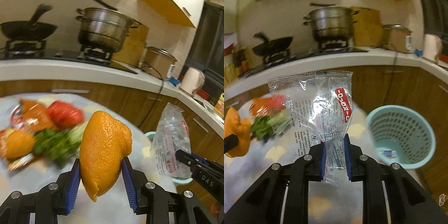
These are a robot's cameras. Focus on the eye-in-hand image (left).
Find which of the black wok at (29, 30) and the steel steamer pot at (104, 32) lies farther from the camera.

the steel steamer pot

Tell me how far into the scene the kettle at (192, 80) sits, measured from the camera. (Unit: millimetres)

811 mm

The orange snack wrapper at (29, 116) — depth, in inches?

8.8 in

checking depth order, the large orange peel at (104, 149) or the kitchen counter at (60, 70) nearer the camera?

the large orange peel

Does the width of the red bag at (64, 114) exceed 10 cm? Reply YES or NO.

NO

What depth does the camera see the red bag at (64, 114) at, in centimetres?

26.2 cm

